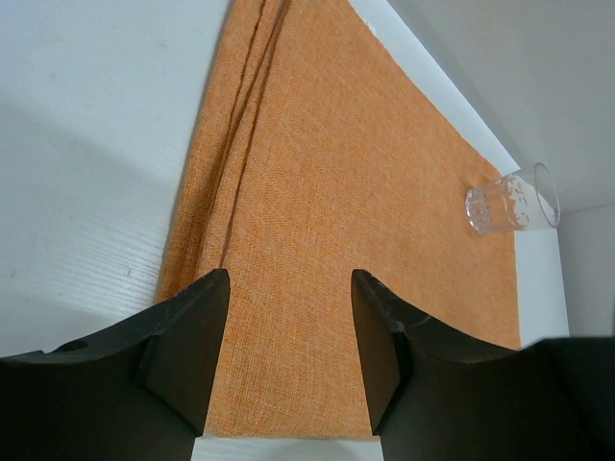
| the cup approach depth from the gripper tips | 23.6 cm |
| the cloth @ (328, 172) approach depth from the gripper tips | 16.3 cm |
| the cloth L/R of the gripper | right |
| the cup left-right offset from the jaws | 26.3 cm to the right |
